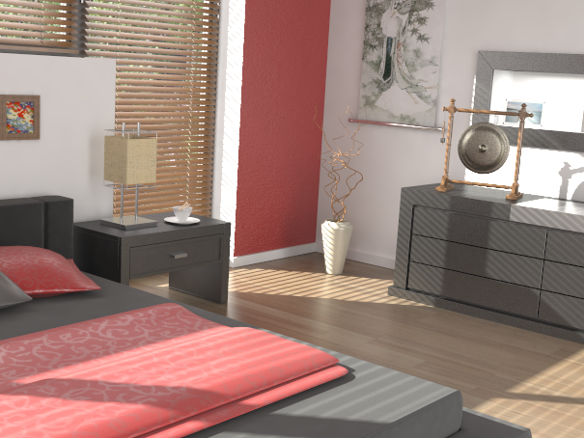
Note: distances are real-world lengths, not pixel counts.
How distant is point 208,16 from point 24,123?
1.53 m

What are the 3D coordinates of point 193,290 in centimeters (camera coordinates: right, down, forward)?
(-52, 38, 451)

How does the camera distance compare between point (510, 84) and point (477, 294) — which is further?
point (510, 84)

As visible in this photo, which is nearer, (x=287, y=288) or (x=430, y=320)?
(x=430, y=320)

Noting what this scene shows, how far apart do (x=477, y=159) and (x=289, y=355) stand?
2.37m

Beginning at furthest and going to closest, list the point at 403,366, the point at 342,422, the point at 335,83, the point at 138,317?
the point at 335,83 > the point at 403,366 > the point at 138,317 > the point at 342,422

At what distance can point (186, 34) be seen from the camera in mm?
4883

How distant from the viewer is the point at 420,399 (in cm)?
240

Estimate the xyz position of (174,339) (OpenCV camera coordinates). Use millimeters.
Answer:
(-375, 383, 2721)

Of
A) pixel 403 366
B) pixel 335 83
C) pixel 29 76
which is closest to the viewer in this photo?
pixel 403 366

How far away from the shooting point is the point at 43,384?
7.29 feet

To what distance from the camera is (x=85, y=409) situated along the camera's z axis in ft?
6.80

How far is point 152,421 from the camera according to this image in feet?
6.75

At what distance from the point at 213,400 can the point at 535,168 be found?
3066 millimetres

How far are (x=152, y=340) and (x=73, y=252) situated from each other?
1499 mm

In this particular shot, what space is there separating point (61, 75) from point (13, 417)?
2296 mm

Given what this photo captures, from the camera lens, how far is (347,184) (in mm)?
5110

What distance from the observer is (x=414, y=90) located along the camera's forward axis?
17.0ft

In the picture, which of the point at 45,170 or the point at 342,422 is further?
the point at 45,170

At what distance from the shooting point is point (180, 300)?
4408 millimetres

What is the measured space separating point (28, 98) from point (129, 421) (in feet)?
7.29

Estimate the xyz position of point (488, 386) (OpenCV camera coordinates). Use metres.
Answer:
(0.79, 0.67, 3.42)

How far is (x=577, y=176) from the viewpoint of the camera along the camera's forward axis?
4597 millimetres
